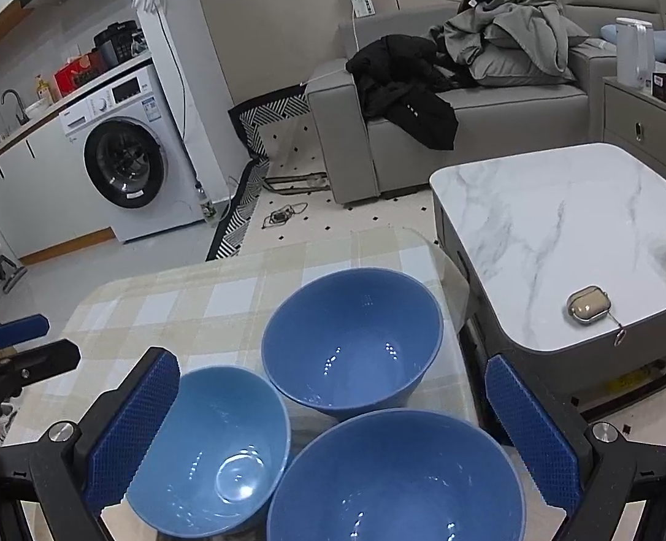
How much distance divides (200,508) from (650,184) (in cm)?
117.5

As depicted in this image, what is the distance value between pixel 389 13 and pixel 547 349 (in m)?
2.022

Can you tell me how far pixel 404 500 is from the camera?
294 mm

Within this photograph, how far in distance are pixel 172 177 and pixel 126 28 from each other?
104.1cm

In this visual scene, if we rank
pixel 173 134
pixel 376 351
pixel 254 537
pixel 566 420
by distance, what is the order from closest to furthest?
pixel 566 420 → pixel 254 537 → pixel 376 351 → pixel 173 134

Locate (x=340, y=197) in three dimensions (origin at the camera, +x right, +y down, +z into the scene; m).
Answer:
(0.036, -0.340, 1.747)

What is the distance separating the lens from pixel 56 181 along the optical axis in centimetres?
194.1

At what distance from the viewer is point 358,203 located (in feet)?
5.955

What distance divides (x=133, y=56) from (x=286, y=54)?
93.6 cm

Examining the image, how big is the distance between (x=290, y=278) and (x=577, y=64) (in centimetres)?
174.7

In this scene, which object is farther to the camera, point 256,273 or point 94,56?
point 94,56

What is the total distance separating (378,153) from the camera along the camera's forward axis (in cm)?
159.2

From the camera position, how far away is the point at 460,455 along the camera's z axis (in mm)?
275

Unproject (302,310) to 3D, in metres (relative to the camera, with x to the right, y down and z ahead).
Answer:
(-0.037, 0.048, 0.454)

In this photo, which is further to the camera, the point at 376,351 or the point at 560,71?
the point at 560,71

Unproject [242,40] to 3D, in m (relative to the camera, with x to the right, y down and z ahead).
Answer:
(-0.567, -1.421, 1.980)

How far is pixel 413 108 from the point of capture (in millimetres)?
1452

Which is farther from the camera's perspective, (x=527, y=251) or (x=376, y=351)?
(x=527, y=251)

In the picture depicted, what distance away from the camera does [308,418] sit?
1.397ft

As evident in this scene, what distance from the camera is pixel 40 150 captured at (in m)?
1.788

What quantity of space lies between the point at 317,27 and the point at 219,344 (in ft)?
6.867

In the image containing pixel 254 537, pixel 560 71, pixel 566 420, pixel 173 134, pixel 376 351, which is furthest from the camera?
pixel 173 134

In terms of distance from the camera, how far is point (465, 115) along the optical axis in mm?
1444
